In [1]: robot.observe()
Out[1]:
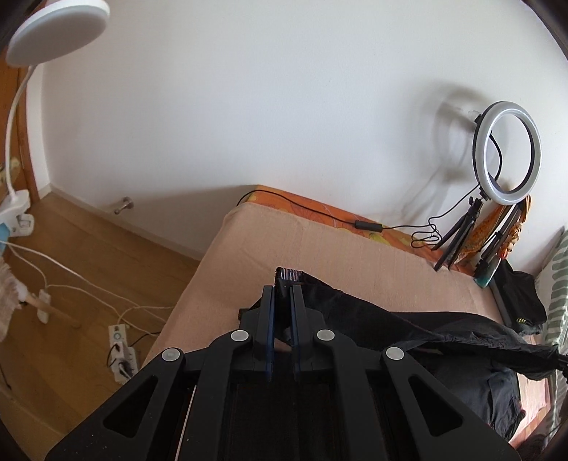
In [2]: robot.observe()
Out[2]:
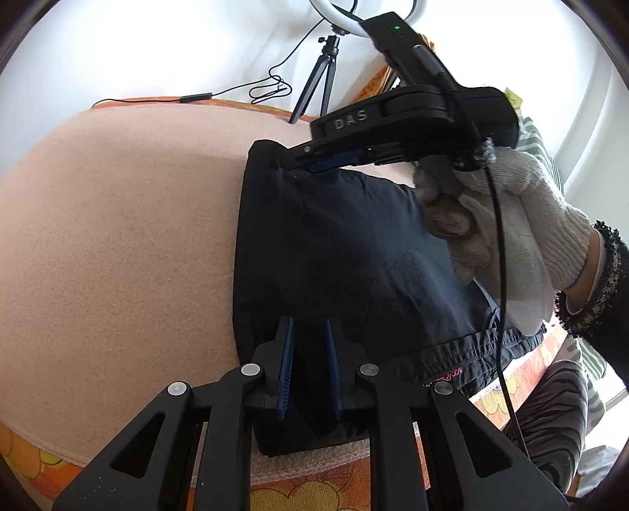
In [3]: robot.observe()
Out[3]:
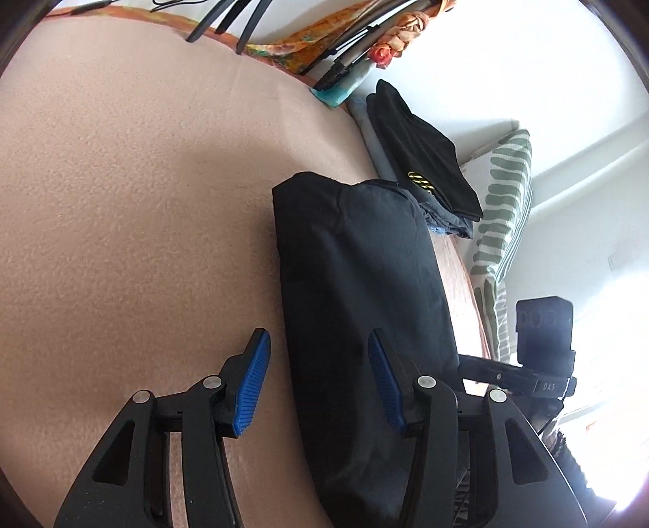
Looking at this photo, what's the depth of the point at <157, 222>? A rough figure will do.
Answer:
about 11 cm
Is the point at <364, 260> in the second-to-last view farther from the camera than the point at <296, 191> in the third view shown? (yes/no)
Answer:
yes
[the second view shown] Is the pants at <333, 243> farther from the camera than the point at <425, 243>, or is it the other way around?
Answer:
the point at <425, 243>
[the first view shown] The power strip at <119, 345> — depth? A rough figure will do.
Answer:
about 43 cm
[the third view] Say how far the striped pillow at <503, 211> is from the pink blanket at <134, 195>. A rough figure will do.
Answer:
about 80 cm
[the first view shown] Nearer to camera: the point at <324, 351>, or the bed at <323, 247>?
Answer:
the point at <324, 351>
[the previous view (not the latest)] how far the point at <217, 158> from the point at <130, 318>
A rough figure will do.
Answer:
about 19 cm
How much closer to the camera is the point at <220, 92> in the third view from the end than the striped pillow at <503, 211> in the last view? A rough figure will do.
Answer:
15 cm
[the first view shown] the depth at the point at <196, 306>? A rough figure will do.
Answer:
about 25 cm
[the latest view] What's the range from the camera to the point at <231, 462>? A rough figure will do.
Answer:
about 9 cm
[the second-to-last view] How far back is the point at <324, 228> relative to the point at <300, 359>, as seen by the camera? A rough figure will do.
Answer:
about 7 cm
